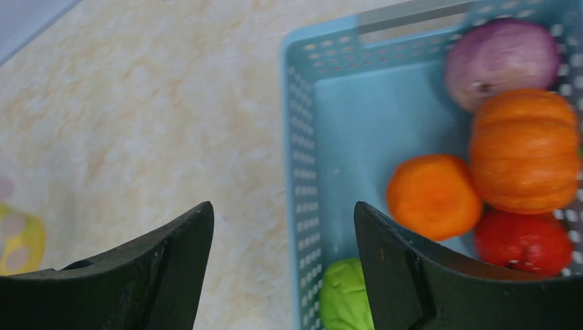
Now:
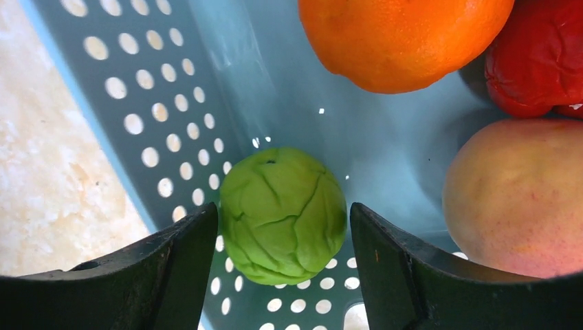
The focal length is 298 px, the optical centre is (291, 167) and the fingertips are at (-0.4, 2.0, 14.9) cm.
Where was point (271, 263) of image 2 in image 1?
[351, 318]
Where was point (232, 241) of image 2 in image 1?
[328, 302]
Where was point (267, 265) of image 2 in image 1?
[349, 319]
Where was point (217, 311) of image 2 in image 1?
out of view
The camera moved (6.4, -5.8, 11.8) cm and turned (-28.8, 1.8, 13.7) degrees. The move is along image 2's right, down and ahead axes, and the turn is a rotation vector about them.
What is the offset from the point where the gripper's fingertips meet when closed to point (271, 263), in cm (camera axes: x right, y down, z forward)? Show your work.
Same point in image 1: (351, 318)
Lens distortion: small
Without the rotation = (351, 318) rotated by (28.8, -1.8, -13.7) degrees = (349, 143)
Disparity in y = 143 - 263 = -120 px
Pixels from centre = 143 - 167 = -24 px
Depth = (focal length × move down - pixels from centre × move ahead) / disparity = (298 × (-5.8) - (-24) × 11.8) / (-120) = (-1728.4 - (-283.2)) / (-120) = -1445.2 / (-120) = 12.0 cm
Right of the camera = (x - centre x) × depth / focal length = (271 - 291) × 12.0 / 298 = -0.8 cm
Down from the camera = (y - centre y) × depth / focal length = (263 - 167) × 12.0 / 298 = 3.9 cm
From the fingertips = (right, down, depth) - fingertips = (-0.8, 3.9, 12.0) - (-0.4, 2.0, 14.9) = (-0.4, 1.9, -2.9) cm
Is that point where the fingertips would close? maybe
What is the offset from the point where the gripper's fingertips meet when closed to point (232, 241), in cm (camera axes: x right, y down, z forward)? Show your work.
Same point in image 1: (328, 302)
Lens distortion: small
Without the rotation = (328, 302) rotated by (28.8, -1.8, -13.7) degrees = (327, 135)
Disparity in y = 135 - 241 = -106 px
Pixels from centre = 135 - 167 = -32 px
Depth = (focal length × move down - pixels from centre × move ahead) / disparity = (298 × (-5.8) - (-32) × 11.8) / (-106) = (-1728.4 - (-377.6)) / (-106) = -1350.8 / (-106) = 12.7 cm
Right of the camera = (x - centre x) × depth / focal length = (232 - 291) × 12.7 / 298 = -2.5 cm
Down from the camera = (y - centre y) × depth / focal length = (241 - 167) × 12.7 / 298 = 3.2 cm
From the fingertips = (right, down, depth) - fingertips = (-2.5, 3.2, 12.7) - (-0.4, 2.0, 14.9) = (-2.1, 1.2, -2.2) cm
Is that point where the fingertips would close? maybe
